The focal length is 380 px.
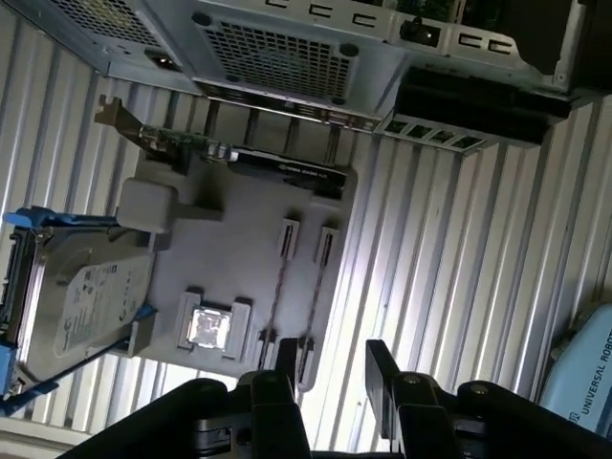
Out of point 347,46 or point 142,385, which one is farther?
point 142,385

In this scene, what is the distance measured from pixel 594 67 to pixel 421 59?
8.5 cm

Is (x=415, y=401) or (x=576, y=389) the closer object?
(x=415, y=401)

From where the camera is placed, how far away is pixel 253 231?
35.3 cm

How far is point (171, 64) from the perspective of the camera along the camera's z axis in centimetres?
32.1

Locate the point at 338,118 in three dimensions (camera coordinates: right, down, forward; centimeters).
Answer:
(2.7, -9.8, 32.0)

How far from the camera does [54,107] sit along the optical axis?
0.357 meters

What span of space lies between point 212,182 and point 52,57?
0.196 m

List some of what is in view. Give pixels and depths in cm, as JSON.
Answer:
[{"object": "ram", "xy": [281, 286], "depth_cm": 35.4}]

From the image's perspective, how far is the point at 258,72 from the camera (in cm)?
26.3

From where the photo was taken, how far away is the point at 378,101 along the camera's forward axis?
0.269m

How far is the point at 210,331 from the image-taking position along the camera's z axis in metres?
0.346

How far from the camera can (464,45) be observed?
186 millimetres

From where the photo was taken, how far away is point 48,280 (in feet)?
0.716

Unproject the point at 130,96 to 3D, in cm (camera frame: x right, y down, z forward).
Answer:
(-16.8, -13.1, 35.7)

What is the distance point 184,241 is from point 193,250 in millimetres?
12

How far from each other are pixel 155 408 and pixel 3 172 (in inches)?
14.95

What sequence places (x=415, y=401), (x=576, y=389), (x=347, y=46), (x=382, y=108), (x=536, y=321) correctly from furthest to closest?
1. (x=536, y=321)
2. (x=576, y=389)
3. (x=382, y=108)
4. (x=347, y=46)
5. (x=415, y=401)
